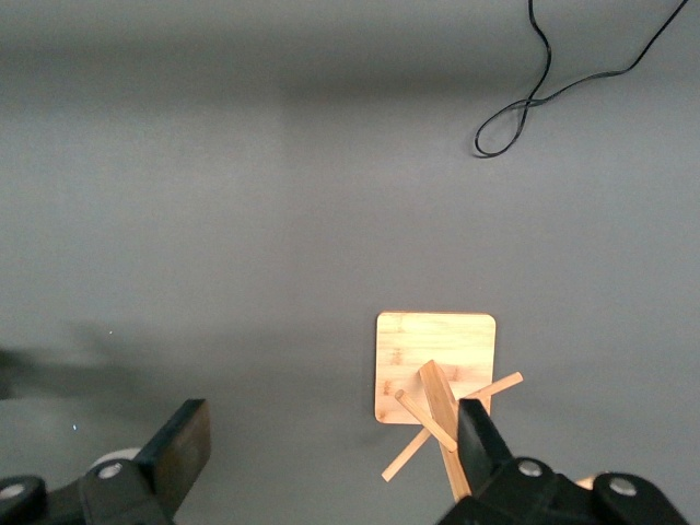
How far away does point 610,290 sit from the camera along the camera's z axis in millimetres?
570

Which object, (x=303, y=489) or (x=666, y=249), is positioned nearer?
(x=666, y=249)

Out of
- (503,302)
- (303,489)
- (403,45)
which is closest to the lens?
(403,45)

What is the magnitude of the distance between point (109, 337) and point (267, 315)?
0.771ft

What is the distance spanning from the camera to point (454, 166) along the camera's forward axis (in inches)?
21.98

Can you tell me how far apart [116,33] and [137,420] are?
0.542 meters

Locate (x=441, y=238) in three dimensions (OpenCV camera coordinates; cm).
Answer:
(11.9, -3.4, 57.1)

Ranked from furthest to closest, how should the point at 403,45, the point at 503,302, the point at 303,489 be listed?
the point at 303,489 → the point at 503,302 → the point at 403,45

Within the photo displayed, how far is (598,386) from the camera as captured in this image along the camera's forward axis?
1.924 feet

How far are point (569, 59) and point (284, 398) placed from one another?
0.594 meters

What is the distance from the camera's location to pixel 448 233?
569mm

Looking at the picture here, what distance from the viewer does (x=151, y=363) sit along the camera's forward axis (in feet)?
2.002

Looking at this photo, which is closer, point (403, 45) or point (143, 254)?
point (403, 45)

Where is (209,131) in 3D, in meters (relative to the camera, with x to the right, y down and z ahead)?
(-0.193, -0.178, 0.566)

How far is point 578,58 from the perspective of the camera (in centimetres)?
53.5

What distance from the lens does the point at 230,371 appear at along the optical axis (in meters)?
0.607

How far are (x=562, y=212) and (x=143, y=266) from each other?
0.579 m

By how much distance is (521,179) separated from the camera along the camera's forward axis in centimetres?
55.7

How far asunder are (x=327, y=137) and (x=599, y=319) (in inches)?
17.53

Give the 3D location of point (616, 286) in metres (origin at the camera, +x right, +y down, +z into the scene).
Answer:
(0.357, 0.030, 0.569)

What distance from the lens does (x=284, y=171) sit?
56.8 centimetres

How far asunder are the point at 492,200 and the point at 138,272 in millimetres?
499
